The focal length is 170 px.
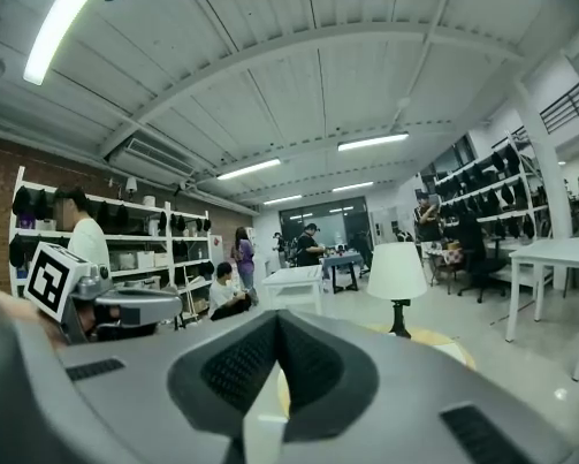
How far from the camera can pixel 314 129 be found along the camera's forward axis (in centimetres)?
265.6

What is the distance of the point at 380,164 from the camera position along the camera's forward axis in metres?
4.382

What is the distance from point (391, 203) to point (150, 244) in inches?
259.45

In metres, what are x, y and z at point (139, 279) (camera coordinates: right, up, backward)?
(-2.089, -0.692, -1.919)

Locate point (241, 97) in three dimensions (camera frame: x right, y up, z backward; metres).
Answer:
(-0.579, 1.668, -1.755)

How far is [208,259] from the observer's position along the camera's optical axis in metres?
3.255

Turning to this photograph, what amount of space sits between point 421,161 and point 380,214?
2092 mm

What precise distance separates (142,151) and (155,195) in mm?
1195

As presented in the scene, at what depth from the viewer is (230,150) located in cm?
286.5

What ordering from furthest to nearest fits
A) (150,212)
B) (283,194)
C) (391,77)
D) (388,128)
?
1. (283,194)
2. (388,128)
3. (150,212)
4. (391,77)

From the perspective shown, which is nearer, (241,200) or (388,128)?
(388,128)

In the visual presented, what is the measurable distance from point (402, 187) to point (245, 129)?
540.3 cm

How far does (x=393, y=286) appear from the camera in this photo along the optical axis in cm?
51.8

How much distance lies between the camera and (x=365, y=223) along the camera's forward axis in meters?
5.200

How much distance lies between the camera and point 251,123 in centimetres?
228.9

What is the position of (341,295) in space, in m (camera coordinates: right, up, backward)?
(1.031, -1.256, -3.301)

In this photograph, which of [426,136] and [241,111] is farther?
[426,136]

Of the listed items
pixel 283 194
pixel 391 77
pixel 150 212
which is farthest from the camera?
pixel 283 194

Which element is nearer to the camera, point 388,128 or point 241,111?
point 241,111

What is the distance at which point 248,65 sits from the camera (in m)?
1.145

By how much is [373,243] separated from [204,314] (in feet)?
16.741

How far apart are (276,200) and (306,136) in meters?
2.612

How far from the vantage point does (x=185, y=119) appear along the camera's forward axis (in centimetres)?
186.4
